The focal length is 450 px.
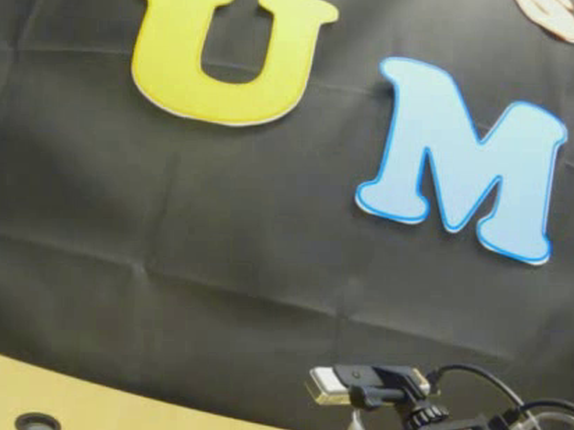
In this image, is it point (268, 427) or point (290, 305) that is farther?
point (290, 305)

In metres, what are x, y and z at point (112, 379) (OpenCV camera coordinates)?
(-0.316, 0.341, 0.722)

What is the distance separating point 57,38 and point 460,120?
816 mm

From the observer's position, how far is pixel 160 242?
2.496 ft

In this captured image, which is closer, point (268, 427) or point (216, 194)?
point (268, 427)

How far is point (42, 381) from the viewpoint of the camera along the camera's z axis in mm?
563

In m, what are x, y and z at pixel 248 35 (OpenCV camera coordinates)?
(-0.050, -0.409, 0.828)

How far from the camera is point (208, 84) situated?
0.807 m

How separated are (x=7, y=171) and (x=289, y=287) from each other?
588 millimetres

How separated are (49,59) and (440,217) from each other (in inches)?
32.75

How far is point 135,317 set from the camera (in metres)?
0.740

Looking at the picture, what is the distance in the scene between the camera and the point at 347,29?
33.37 inches

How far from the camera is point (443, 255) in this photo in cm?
82.3

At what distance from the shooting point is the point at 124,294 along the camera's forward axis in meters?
0.742

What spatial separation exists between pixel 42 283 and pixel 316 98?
25.51 inches

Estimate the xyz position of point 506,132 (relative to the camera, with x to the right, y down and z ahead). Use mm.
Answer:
(470, -217, 852)

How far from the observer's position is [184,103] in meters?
0.798

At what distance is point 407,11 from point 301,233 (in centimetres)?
61.7

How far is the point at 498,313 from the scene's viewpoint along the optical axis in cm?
81.6

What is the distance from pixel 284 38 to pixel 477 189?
48.8cm
